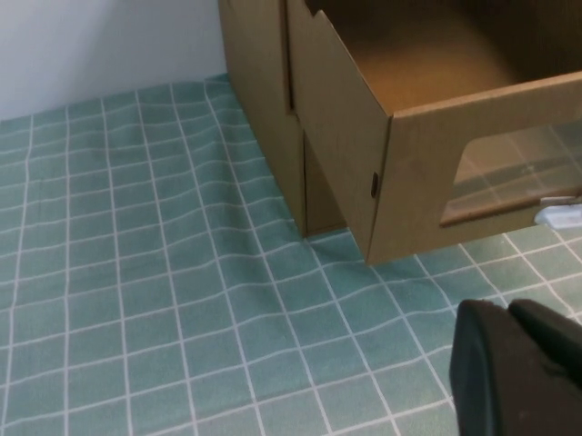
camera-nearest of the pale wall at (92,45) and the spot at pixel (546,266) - The spot at pixel (546,266).
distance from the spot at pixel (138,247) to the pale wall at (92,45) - 29.6 cm.
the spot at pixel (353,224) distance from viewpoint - 37.0 cm.
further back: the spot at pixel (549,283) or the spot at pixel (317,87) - The spot at pixel (549,283).
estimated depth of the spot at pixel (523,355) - 9.0 cm.
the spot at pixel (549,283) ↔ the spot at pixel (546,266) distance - 2.1 cm.
